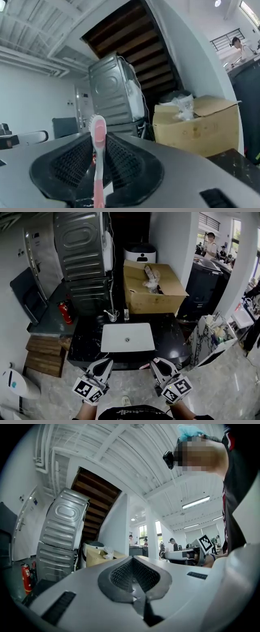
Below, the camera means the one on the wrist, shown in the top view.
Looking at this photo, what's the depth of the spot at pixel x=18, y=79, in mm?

Around 1201mm.

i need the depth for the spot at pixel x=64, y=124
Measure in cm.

Around 195.5cm.

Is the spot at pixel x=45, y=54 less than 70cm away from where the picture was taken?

No.

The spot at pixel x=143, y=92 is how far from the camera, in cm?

Around 272.5cm.

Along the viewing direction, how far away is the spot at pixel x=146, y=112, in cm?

Around 127.2cm.

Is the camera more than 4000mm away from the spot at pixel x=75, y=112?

No.

